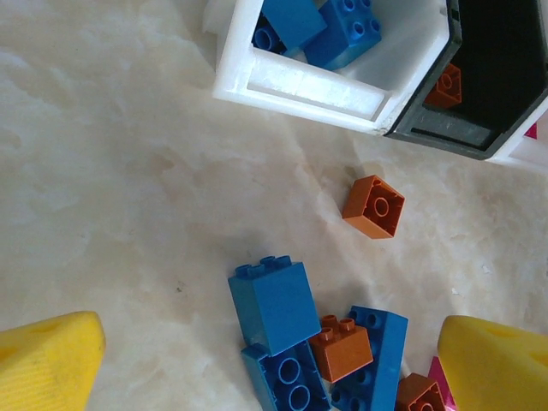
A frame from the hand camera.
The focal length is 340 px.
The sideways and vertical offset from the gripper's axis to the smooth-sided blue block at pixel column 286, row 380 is one centimetre to the right and nine centimetres down.
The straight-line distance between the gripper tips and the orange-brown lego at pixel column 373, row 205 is fifteen centimetres.
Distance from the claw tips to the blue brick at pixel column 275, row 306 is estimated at seven centimetres.
